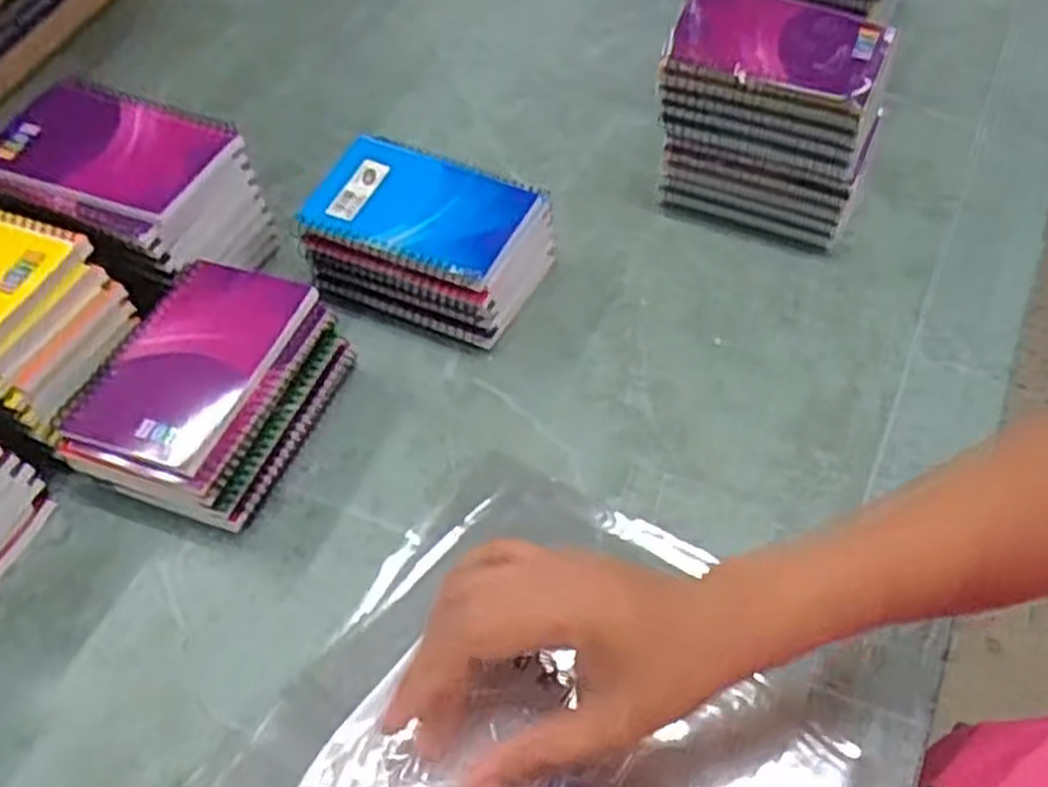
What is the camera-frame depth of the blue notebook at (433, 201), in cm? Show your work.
Edges: (322, 180), (511, 239)
Physical span across the line of sight ~ 12.3 cm
Span in pixels = sqrt((511 - 322)**2 + (239 - 180)**2) = 198 px
Focal length ~ 880 px
Depth = focal length * physical span / span in pixels = 880 * 12.3 / 198 = 54.7 cm
